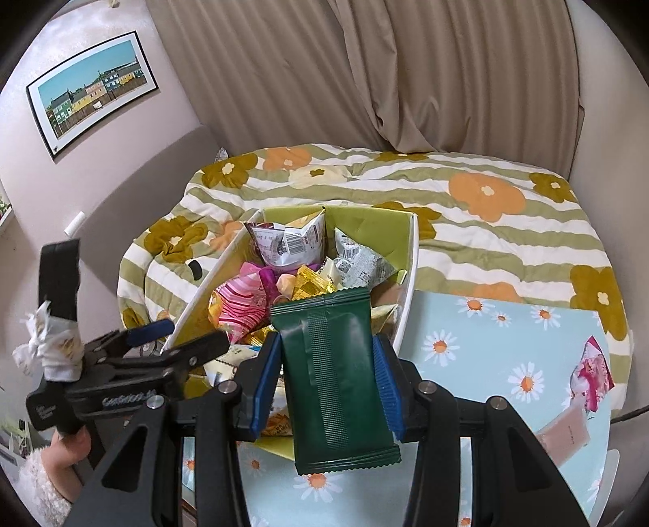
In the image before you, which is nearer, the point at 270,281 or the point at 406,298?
the point at 406,298

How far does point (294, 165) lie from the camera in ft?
3.65

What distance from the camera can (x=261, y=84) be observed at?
1.01 meters

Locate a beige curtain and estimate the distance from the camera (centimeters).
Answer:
[365,73], 79.3 centimeters

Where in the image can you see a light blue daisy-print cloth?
(507, 337)

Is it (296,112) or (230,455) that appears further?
(296,112)

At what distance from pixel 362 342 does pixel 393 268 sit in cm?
26.6

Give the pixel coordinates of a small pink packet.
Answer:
(592,373)

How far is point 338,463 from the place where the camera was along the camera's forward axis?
95mm

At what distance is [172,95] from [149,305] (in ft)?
4.16

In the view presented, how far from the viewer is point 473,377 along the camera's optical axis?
0.26 metres

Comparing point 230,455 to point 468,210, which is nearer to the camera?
point 230,455

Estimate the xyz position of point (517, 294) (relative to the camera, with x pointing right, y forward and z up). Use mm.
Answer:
(481, 485, -45)

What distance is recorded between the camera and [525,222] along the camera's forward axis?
59.9 centimetres

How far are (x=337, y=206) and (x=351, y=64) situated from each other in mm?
924

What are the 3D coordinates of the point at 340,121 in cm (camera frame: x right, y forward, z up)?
(8.0, 113.3, 82.5)

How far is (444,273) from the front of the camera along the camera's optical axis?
58.4 cm

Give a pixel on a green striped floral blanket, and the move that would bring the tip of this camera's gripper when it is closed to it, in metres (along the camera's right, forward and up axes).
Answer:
(467, 211), offset (0.462, 0.570, 0.251)

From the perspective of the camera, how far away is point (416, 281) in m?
0.57

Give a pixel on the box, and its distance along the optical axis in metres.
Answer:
(410, 280), 0.243 metres

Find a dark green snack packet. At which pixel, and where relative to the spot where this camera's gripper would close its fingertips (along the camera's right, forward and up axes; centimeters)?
(333, 385), offset (0.3, -1.9, -1.5)

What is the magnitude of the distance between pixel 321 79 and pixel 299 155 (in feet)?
1.43

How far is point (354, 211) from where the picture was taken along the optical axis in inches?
13.43
